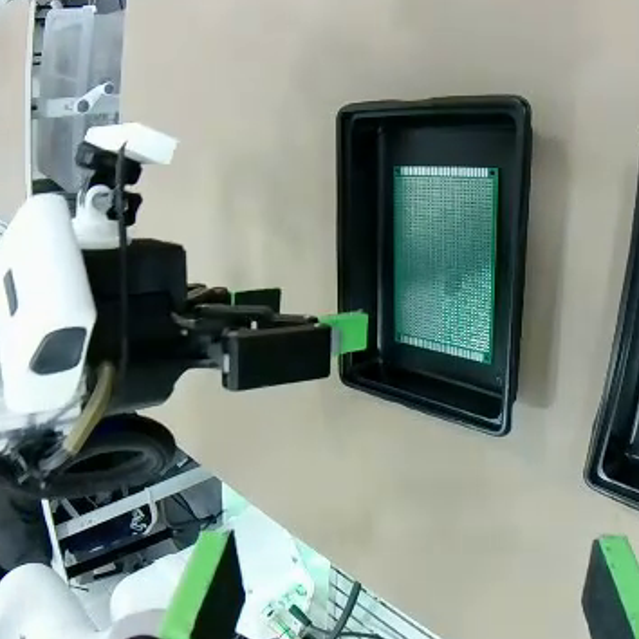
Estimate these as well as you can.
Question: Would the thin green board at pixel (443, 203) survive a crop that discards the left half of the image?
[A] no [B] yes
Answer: [B] yes

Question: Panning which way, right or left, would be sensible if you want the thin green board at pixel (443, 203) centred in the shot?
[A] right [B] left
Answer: [A] right

